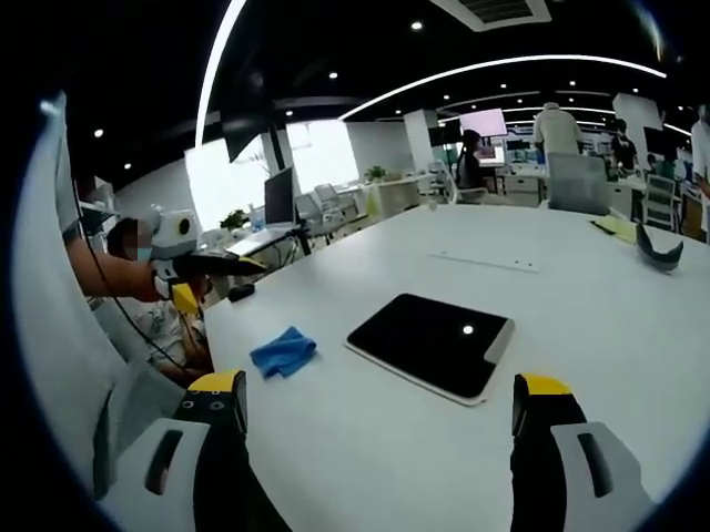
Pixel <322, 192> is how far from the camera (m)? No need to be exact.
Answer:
4.02 m.
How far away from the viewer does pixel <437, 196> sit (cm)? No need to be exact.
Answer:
462 cm.
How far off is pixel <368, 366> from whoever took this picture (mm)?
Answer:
305 mm.
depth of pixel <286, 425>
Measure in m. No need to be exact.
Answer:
0.23 m.
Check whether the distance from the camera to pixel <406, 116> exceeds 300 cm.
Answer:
Yes.
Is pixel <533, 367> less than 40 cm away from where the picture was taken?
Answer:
Yes.
